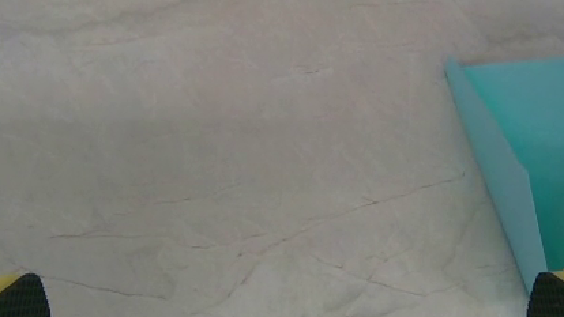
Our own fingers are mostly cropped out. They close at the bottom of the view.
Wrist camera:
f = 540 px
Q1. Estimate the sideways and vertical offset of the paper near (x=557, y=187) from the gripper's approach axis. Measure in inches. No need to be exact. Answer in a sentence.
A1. In the gripper's own frame, pointing the fingers straight at the paper near (x=557, y=187) calls for a shift of 6 inches right and 4 inches down.

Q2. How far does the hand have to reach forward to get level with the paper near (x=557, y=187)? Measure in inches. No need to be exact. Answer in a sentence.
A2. Moving straight along its axis, the tool tip reaches the level of the paper near (x=557, y=187) after 8 inches.

